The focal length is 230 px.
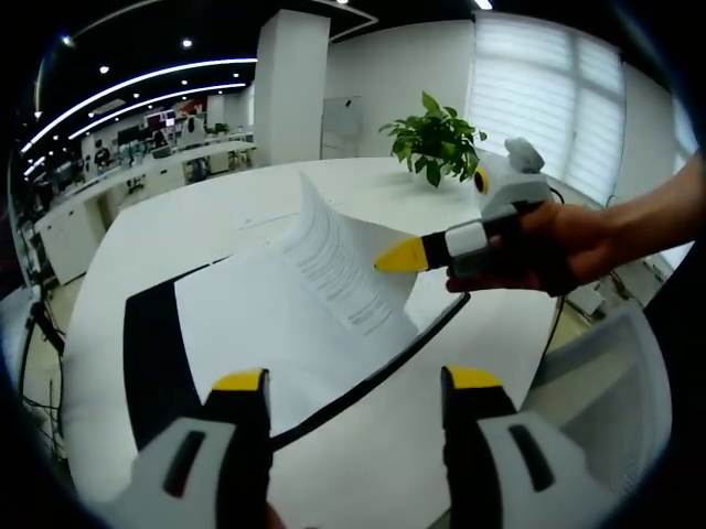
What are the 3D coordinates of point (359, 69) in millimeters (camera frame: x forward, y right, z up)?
(2479, 51, 2803)

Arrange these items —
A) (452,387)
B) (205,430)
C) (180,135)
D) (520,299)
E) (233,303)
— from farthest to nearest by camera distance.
(180,135), (520,299), (233,303), (452,387), (205,430)

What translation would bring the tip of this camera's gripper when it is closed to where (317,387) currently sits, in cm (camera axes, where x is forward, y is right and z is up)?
(8.5, -4.1, -6.0)

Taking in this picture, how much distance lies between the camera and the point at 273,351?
23.1 cm

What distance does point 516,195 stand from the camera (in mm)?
160

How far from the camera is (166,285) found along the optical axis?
0.295 meters

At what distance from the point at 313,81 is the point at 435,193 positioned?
8.485ft

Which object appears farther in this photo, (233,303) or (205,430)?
(233,303)

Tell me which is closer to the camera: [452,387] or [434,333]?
[452,387]

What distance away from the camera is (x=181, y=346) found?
0.215 m

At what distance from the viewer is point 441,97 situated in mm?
1955

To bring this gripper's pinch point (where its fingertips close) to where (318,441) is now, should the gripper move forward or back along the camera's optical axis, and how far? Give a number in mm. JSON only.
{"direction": "forward", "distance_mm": 46}

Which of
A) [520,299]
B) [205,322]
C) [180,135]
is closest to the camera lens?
[205,322]

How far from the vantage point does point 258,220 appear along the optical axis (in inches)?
19.72

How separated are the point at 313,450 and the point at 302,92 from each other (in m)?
3.123

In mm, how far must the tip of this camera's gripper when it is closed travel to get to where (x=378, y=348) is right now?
133

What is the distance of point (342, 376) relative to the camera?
0.213m

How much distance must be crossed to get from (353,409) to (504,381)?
182 mm

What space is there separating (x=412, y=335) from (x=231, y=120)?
815.4 cm

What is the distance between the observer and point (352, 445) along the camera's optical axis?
0.525 feet

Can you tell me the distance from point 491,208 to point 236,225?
1.631ft

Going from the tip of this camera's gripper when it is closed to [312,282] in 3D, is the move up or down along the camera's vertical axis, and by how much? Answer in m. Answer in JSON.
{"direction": "up", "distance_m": 0.033}

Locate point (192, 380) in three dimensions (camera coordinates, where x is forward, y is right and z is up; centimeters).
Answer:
(18.3, -17.7, -12.7)

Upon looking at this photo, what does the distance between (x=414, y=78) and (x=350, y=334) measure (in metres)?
2.993

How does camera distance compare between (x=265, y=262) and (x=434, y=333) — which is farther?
(x=265, y=262)

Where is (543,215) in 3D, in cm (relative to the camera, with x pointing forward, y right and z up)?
(14.6, 15.8, 4.1)

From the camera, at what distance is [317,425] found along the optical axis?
0.174m
